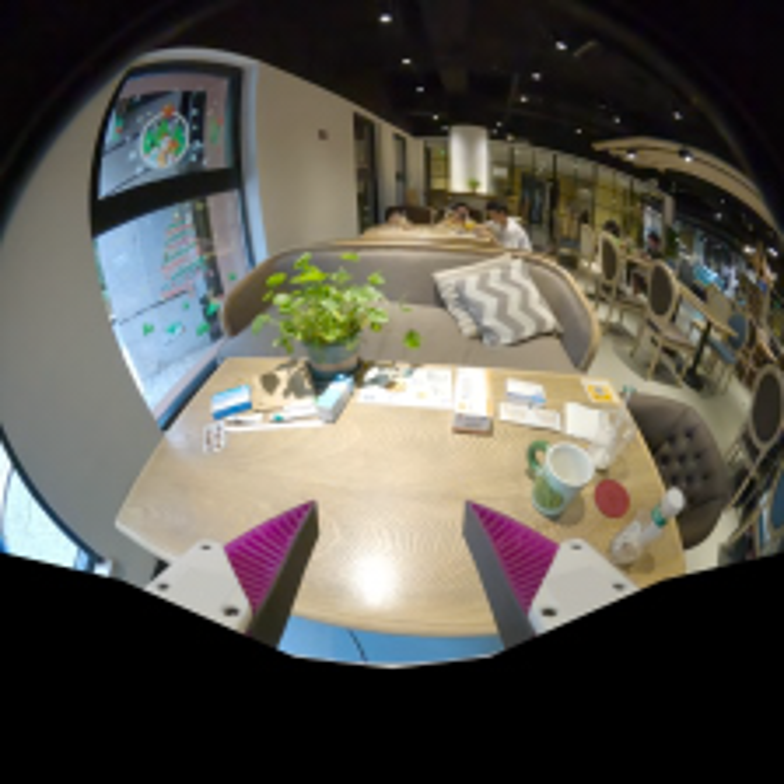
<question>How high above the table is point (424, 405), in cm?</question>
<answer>About 0.0 cm</answer>
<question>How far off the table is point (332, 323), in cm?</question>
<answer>About 16.6 cm</answer>
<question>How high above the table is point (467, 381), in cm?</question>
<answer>About 5.0 cm</answer>
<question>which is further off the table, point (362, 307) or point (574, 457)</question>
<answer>Point (362, 307)</answer>
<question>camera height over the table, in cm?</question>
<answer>About 44.5 cm</answer>
